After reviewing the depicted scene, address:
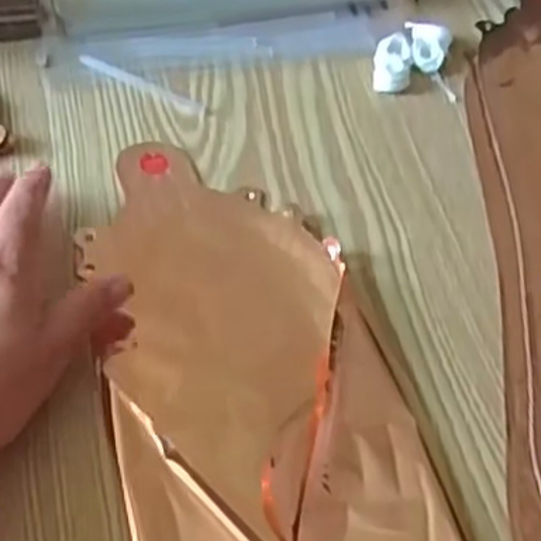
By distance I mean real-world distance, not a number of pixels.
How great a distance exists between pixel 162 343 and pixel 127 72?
0.19 meters

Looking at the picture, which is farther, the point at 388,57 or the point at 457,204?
the point at 388,57

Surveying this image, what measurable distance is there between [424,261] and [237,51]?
0.597 feet

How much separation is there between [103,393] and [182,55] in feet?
0.77

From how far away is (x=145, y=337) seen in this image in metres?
0.42

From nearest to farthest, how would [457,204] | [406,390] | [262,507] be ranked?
[262,507]
[406,390]
[457,204]

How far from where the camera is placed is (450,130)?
20.62 inches

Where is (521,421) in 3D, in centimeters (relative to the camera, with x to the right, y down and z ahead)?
(11.5, 7.0, 41.3)

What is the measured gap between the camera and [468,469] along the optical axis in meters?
0.40

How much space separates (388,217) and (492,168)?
0.07 m

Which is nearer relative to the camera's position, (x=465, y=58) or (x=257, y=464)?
(x=257, y=464)

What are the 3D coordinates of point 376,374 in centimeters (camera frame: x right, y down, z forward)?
(4.8, 4.7, 40.9)

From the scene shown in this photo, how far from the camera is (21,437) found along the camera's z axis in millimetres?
381

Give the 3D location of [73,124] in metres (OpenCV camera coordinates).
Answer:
(-0.110, -0.081, 0.495)

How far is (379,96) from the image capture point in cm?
53.8

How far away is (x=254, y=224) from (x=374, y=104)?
0.400ft

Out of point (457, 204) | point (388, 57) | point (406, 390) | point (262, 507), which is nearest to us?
point (262, 507)

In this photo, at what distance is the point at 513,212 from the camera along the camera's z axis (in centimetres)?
49.1

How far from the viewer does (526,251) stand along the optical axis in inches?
18.71

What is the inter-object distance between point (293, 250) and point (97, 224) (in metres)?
0.10

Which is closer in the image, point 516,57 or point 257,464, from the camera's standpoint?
point 257,464

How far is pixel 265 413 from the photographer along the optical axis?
0.39 meters

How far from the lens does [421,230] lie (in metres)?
0.48
